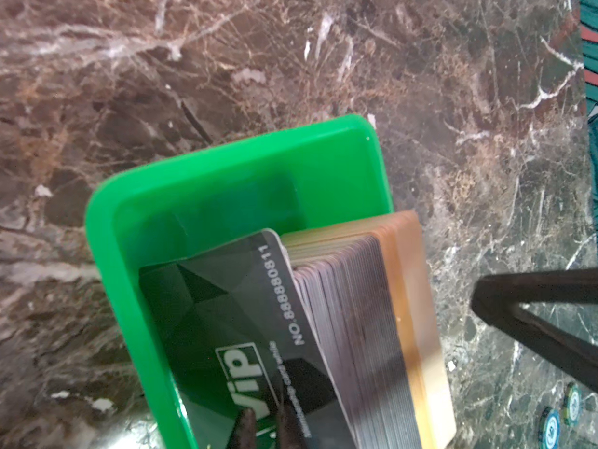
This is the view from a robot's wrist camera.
Prompt: What's the camera depth reading for the point at column 493, row 102?
[A] 49.3 cm [B] 26.8 cm [C] 90.6 cm
Response: B

Prompt: I'm trying to figure out if the point at column 166, row 91 or the black VIP card near column 249, row 341 is closer to the camera. Which?
[A] the black VIP card near column 249, row 341 [B] the point at column 166, row 91
Response: A

Prompt: Distance of the point at column 166, row 91 relative to the black VIP card near column 249, row 341?
[A] 8.6 cm [B] 13.7 cm [C] 5.4 cm
Response: A

Prompt: Checking: how far is the point at column 295, row 277 from my camera right now?
[A] 4.2 cm [B] 8.4 cm
Response: B

Prompt: Guess how far the point at column 339, row 9 is from the lens.
[A] 11.8 cm [B] 8.2 cm [C] 24.4 cm [D] 17.0 cm
Response: D

Prompt: Looking at this photo, would you say the point at column 280, row 61 is nearer to the camera than the point at column 88, row 42?
[A] No [B] Yes
Response: A

Prompt: What's the camera depth reading for the point at column 584, row 297?
[A] 6.8 cm [B] 20.4 cm [C] 11.8 cm [D] 35.3 cm
Response: C

Prompt: Straight-line distance, the point at column 493, row 102 to the point at column 584, row 297?
[A] 19.2 cm [B] 10.3 cm [C] 5.5 cm
Response: A

